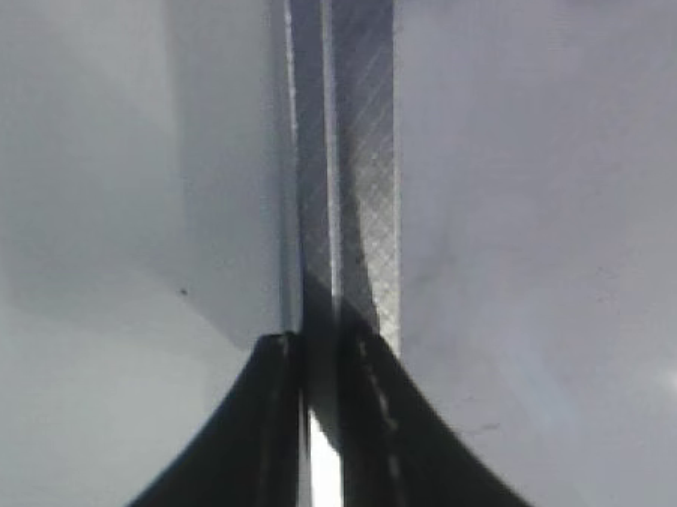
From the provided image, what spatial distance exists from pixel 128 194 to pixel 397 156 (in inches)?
1.81

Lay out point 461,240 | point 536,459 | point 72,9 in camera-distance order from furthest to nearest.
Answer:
point 536,459
point 461,240
point 72,9

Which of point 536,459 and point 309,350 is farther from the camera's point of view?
point 536,459

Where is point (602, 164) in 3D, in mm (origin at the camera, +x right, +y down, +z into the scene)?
(47, -16, 133)

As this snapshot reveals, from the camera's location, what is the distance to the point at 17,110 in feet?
0.376

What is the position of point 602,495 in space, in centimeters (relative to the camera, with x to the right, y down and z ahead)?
(5.5, 5.0, 16.2)

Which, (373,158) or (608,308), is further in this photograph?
(608,308)

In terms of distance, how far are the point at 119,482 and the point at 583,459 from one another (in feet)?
0.303

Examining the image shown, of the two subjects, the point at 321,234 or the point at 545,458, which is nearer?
the point at 321,234

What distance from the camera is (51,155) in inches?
4.65

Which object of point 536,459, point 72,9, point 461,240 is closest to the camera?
point 72,9

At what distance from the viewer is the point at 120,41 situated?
113 millimetres

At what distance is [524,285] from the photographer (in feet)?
0.456

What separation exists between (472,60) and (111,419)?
91mm

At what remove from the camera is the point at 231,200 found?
126 mm

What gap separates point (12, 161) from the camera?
0.117 meters

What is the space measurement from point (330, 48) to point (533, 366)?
7.3cm

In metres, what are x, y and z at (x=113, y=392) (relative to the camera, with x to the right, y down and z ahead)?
(-0.041, 0.025, 0.137)

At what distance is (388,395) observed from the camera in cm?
9.7

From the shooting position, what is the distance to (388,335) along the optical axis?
0.447 feet

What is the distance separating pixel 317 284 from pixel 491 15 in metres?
0.053

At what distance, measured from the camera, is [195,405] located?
0.141m

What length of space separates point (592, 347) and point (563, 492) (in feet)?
0.110
